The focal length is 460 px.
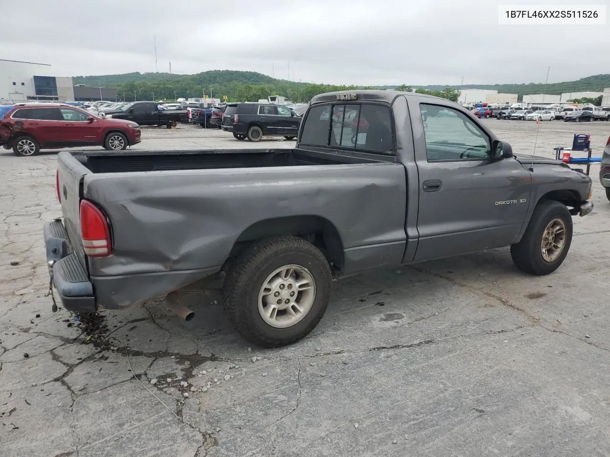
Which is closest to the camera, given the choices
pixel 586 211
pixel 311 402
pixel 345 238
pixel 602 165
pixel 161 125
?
pixel 311 402

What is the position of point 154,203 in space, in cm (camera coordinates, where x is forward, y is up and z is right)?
(277, 15, -91)

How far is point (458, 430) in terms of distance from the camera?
8.55 ft

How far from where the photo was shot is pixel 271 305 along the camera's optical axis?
3322mm

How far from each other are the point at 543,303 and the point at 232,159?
339cm

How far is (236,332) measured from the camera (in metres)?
3.71

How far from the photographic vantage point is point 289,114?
71.5 feet

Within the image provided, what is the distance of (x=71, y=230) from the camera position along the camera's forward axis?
331 cm

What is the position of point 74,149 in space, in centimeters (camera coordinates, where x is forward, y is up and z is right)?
(1727, 298, -865)

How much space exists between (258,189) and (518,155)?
330 centimetres

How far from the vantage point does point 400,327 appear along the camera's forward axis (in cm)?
383

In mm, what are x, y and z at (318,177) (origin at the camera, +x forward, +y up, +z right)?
(3312, 369, 98)

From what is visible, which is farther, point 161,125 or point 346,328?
point 161,125

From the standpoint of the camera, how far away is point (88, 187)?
264cm

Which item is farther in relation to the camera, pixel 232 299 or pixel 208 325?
pixel 208 325

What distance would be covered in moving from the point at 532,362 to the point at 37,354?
3.56 metres

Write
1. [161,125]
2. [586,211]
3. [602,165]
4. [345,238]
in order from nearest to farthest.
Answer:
[345,238] < [586,211] < [602,165] < [161,125]

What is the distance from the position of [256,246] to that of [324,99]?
2.16 m

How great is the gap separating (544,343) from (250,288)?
2.33 metres

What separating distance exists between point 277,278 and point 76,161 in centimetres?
170

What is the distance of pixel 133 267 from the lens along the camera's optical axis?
9.17ft

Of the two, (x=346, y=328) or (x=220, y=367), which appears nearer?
(x=220, y=367)

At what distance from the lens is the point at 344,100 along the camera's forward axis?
4.38 metres
